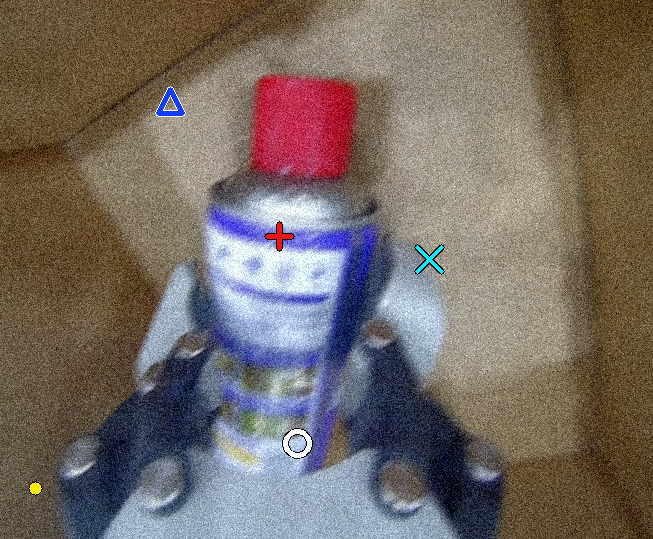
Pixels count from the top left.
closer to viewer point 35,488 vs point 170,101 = Point 35,488
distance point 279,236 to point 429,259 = 0.10 m
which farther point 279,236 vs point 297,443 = Point 297,443
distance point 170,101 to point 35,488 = 0.16 m
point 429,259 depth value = 0.16 m
